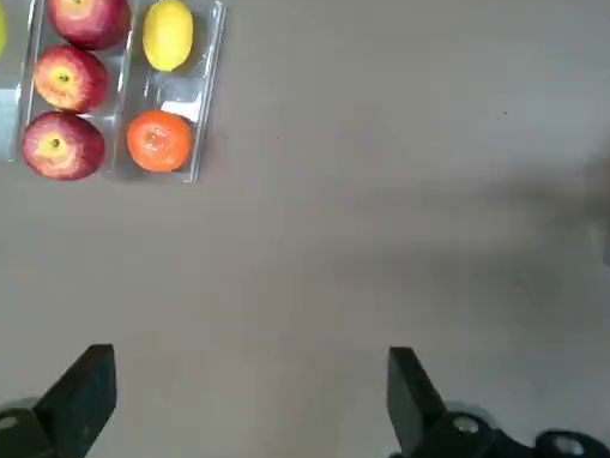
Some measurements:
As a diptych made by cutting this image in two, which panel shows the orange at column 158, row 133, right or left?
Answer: left
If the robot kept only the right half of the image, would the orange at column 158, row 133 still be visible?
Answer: no
